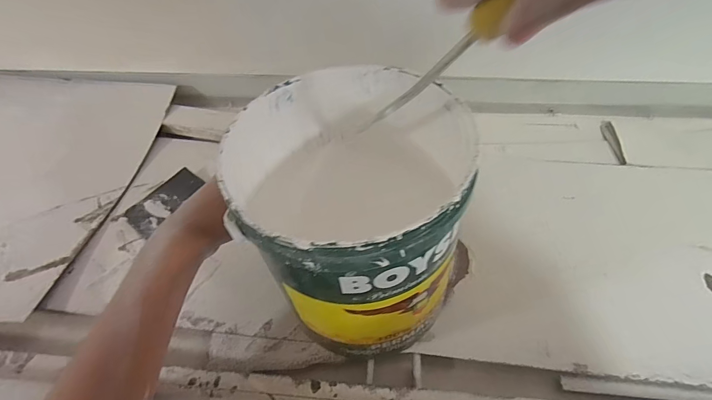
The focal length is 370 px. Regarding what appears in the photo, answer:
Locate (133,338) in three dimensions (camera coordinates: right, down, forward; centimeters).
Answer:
(-15.3, 9.5, 25.0)

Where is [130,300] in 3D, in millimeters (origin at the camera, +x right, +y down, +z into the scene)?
(-160, 71, 259)

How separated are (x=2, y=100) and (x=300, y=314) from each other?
0.622 metres

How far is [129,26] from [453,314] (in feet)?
2.714

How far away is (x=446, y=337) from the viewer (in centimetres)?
35.1

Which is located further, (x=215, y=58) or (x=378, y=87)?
(x=215, y=58)

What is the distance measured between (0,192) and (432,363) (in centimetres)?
59.4

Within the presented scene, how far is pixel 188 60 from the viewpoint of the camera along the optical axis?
2.470ft

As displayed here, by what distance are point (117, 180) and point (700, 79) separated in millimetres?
1092

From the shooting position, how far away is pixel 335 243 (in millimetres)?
188

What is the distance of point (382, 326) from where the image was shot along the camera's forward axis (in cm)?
28.8

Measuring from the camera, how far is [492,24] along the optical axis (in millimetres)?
172

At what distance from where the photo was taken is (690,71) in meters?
0.748

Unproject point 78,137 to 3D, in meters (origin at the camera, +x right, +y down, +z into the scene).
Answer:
(-0.450, -0.101, 0.592)

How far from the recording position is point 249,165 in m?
0.282

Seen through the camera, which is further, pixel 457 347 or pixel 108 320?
pixel 457 347

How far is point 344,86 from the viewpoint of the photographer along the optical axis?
0.306 meters

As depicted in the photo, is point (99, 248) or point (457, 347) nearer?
point (457, 347)

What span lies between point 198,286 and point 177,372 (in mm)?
100

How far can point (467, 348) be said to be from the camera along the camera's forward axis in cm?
34.6

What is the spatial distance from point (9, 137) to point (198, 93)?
0.911 feet

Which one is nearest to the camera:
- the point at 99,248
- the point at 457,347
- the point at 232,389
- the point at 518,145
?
the point at 232,389

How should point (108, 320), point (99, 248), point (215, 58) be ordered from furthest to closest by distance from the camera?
point (215, 58) → point (99, 248) → point (108, 320)
